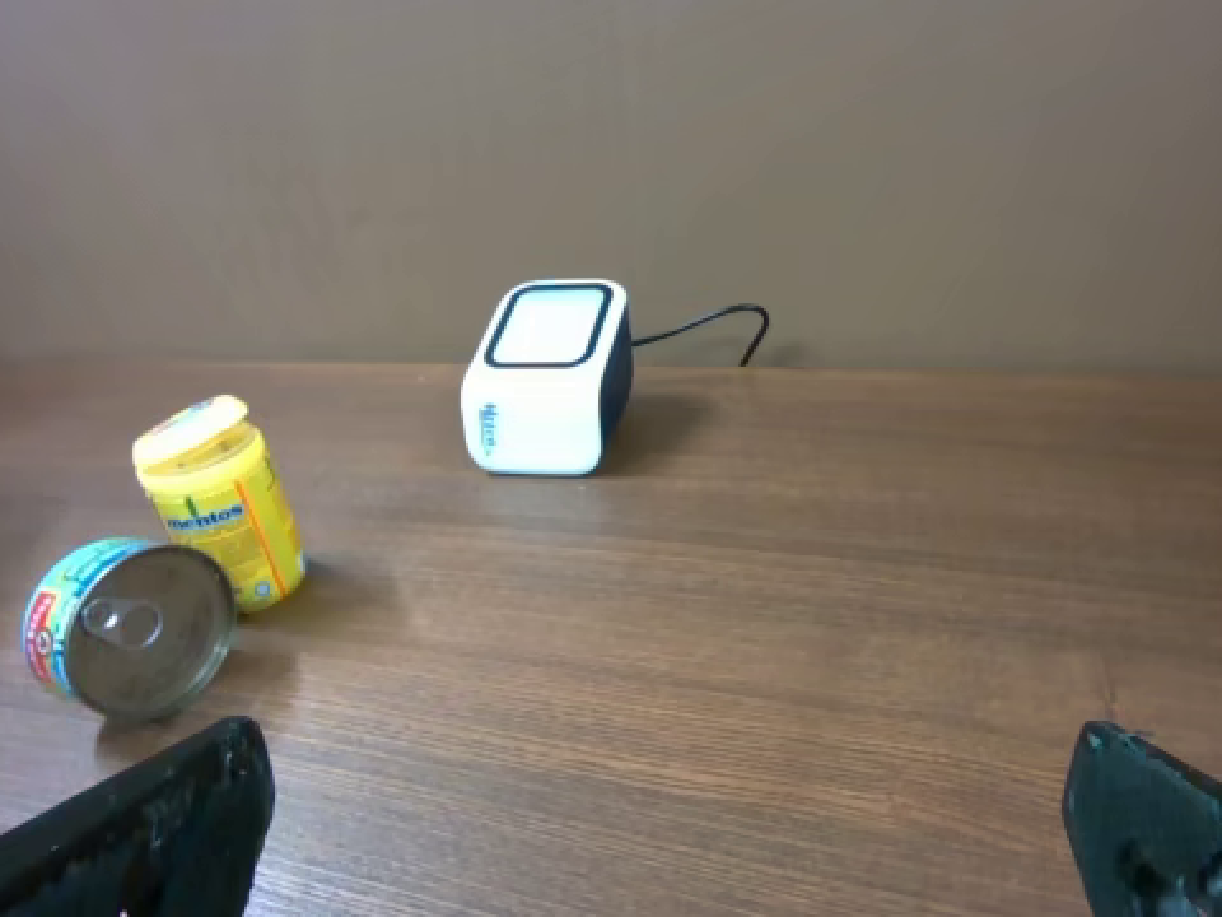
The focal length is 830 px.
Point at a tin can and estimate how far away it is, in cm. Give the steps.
Location: (131, 612)
Endpoints: (40, 581), (217, 665)
Size in pixels = sqrt((217 - 40)^2 + (665 - 581)^2) = 196 px
Real size: about 7.8 cm
Depth = focal length * real size / size in pixels = 830 * 7.8 / 196 = 33.0 cm
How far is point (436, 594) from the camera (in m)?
0.419
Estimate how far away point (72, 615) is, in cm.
32.0
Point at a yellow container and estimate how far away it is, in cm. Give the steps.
Location: (204, 469)
Endpoints: (178, 413), (272, 602)
Size in pixels = sqrt((272 - 178)^2 + (602 - 413)^2) = 211 px
Real size: about 10.3 cm
Depth = focal length * real size / size in pixels = 830 * 10.3 / 211 = 40.5 cm
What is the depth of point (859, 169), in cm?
55.8
